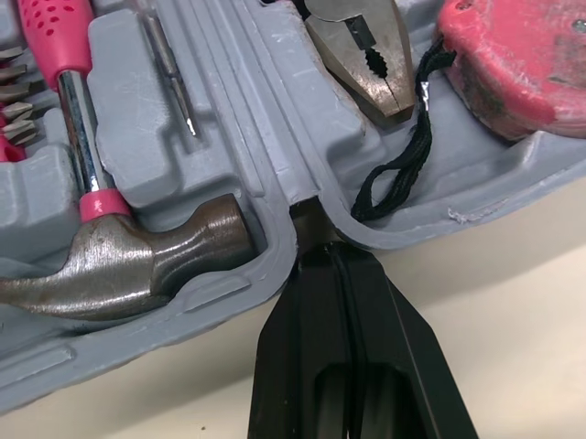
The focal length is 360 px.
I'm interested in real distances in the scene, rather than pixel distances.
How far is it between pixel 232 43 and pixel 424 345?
0.096 metres

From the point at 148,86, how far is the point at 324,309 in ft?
0.274

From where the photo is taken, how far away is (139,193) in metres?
0.098

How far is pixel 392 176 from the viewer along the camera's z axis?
3.86 inches

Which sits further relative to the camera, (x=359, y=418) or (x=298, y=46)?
(x=298, y=46)

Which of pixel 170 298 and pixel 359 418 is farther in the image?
pixel 170 298

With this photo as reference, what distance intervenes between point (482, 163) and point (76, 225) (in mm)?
113

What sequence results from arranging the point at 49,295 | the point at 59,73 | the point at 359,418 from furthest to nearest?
the point at 59,73, the point at 49,295, the point at 359,418

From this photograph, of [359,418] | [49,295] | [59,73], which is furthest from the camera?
[59,73]

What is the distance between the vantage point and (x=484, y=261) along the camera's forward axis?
0.316ft

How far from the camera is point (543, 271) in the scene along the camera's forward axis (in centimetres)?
9.5

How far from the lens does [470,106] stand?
0.341 ft

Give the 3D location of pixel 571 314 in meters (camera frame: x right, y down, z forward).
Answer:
(0.070, 0.024, 0.091)

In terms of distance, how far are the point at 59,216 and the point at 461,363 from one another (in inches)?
4.40

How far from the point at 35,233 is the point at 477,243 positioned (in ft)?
0.391

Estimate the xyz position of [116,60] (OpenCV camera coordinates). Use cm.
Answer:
(-5.5, -4.9, 10.9)

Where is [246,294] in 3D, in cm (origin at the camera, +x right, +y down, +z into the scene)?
(-1.1, 1.7, 8.4)

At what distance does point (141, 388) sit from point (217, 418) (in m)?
0.022

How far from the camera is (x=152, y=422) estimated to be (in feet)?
0.301

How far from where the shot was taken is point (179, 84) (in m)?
0.108

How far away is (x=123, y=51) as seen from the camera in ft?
0.361

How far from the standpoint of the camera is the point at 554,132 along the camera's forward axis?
9.1 centimetres
